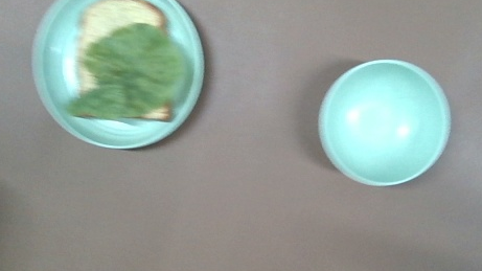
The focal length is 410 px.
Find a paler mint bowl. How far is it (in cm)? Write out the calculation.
Position in the image: (384, 120)
Edge pixels: (318, 122), (451, 122)
Apparent size = 451 - 318 = 133 px
Actual size ≈ 14.1 cm
Distance = focal length · actual size / apparent size = 410 · 14.1 / 133 = 43.5 cm
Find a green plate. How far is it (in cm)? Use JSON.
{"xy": [49, 53], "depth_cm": 48.2}
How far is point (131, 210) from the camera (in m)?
0.52
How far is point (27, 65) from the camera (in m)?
0.51
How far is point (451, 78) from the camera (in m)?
0.48
